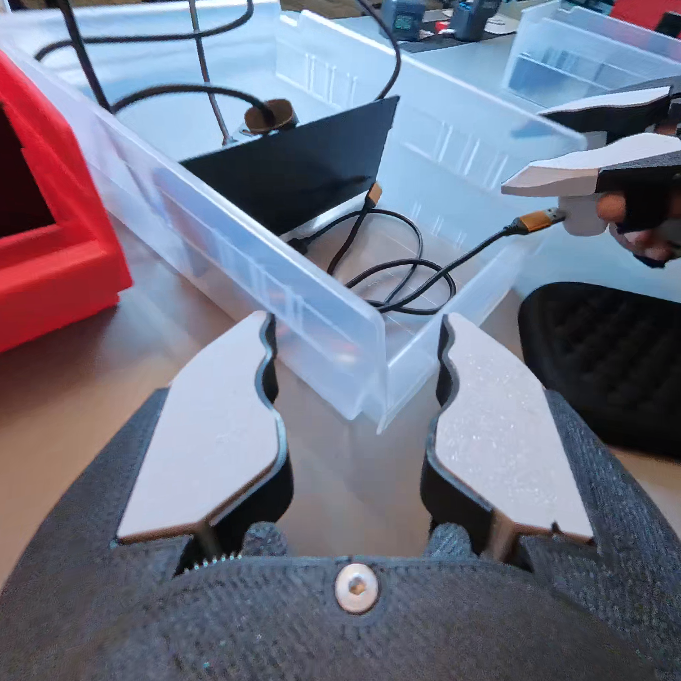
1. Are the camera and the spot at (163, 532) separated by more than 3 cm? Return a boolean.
True
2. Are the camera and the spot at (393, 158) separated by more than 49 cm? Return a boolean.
False
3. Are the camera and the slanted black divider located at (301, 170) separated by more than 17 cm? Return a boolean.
True
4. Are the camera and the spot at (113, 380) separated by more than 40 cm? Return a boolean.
False
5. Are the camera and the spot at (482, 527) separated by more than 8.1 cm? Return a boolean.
False
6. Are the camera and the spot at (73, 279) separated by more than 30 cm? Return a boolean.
False
